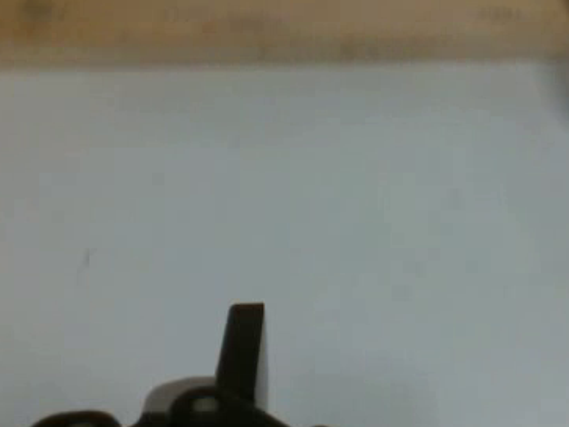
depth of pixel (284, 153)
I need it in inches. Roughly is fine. 13 in
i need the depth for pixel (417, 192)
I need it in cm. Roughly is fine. 33 cm
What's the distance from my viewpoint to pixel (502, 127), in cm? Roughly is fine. 34 cm
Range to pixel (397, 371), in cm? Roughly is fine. 30 cm
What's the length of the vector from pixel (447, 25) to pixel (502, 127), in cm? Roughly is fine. 4 cm
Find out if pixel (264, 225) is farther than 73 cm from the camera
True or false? False
